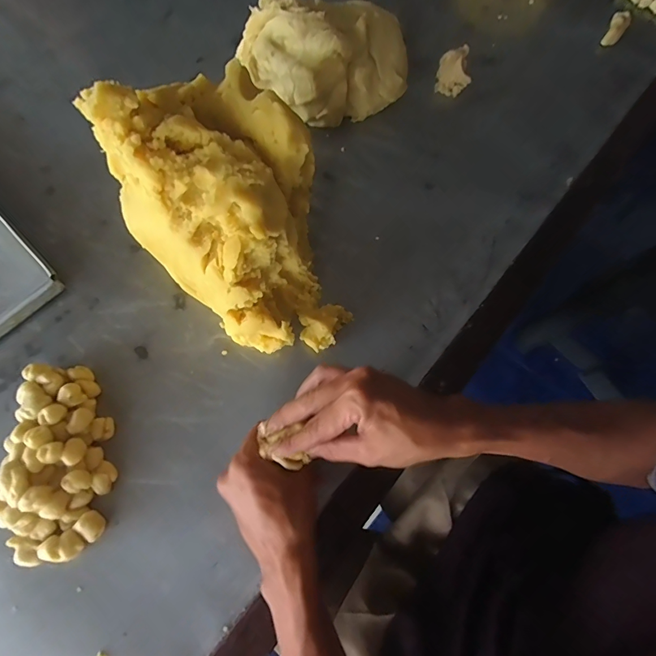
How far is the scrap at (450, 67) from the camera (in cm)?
57.3
